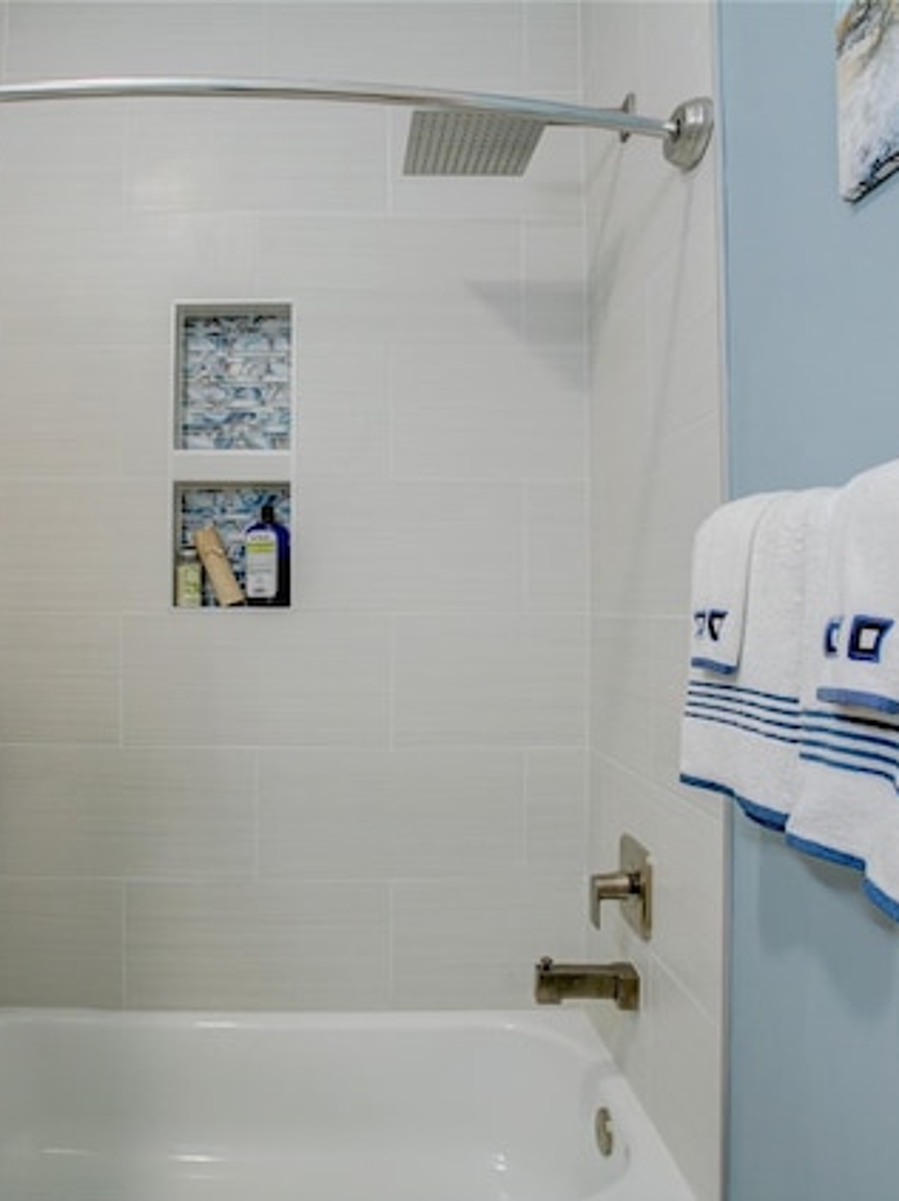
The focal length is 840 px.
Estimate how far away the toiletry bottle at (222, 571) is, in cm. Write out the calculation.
Edges: (201, 527), (234, 607)
True span: about 18.0 cm
Apparent span = sqrt((234 - 201)^2 + (607 - 527)^2) = 87 px
Depth = focal length * true span / apparent span = 840 * 18.0 / 87 = 173.8 cm
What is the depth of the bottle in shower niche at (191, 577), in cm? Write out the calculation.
Edges: (190, 546), (189, 609)
True span: about 13.2 cm
Apparent span = sqrt((190 - 189)^2 + (609 - 546)^2) = 63 px
Depth = focal length * true span / apparent span = 840 * 13.2 / 63 = 176.0 cm
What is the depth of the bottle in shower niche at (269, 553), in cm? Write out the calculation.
Edges: (267, 499), (267, 606)
True span: about 22.4 cm
Apparent span = 606 - 499 = 107 px
Depth = focal length * true span / apparent span = 840 * 22.4 / 107 = 175.9 cm
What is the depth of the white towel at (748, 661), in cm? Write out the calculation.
Edges: (805, 489), (765, 827)
True span: about 32.6 cm
Apparent span = sqrt((805 - 765)^2 + (827 - 489)^2) = 340 px
Depth = focal length * true span / apparent span = 840 * 32.6 / 340 = 80.5 cm
